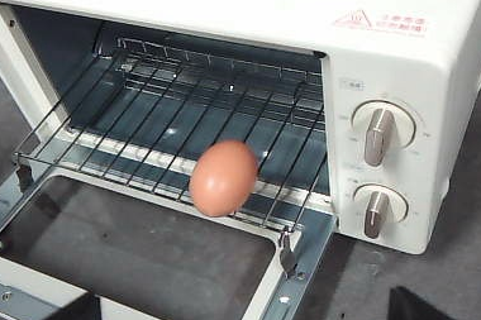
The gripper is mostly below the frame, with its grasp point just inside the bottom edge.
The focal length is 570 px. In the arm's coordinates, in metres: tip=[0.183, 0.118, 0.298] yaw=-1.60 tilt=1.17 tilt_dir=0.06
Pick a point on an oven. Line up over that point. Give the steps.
Oven: pixel (174, 13)
Going straight down, the gripper lands: below the picture
Offset right in the picture ≈ -0.056 m
Offset up in the picture ≈ 0.247 m
Picture right, in the arm's axes = (cos(yaw), sin(yaw)) = (cos(-1.60), sin(-1.60)) = (-0.029, -1.000)
Picture up, in the arm's axes = (-sin(yaw), cos(yaw)) = (1.000, -0.029)
Move = offset right × picture right + offset up × picture up = -0.056 × (-0.029, -1.000) + 0.247 × (1.000, -0.029) = (0.249, 0.049) m
Target = tip + move = (0.183, 0.118) + (0.249, 0.049) = (0.432, 0.167) m
Length of the move = √(0.249² + 0.049²) = 0.254 m
Lined up already (within 0.02 m)? 0.254 ≥ 0.02, so no
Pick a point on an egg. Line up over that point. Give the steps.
Egg: pixel (224, 175)
Going straight down, the gripper lands: below the picture
Offset right in the picture ≈ -0.049 m
Offset up in the picture ≈ 0.217 m
Picture right, in the arm's axes = (cos(yaw), sin(yaw)) = (cos(-1.60), sin(-1.60)) = (-0.029, -1.000)
Picture up, in the arm's axes = (-sin(yaw), cos(yaw)) = (1.000, -0.029)
Move = offset right × picture right + offset up × picture up = -0.049 × (-0.029, -1.000) + 0.217 × (1.000, -0.029) = (0.218, 0.043) m
Target = tip + move = (0.183, 0.118) + (0.218, 0.043) = (0.401, 0.161) m
Length of the move = √(0.218² + 0.043²) = 0.222 m
Lined up already (within 0.02 m)? 0.222 ≥ 0.02, so no
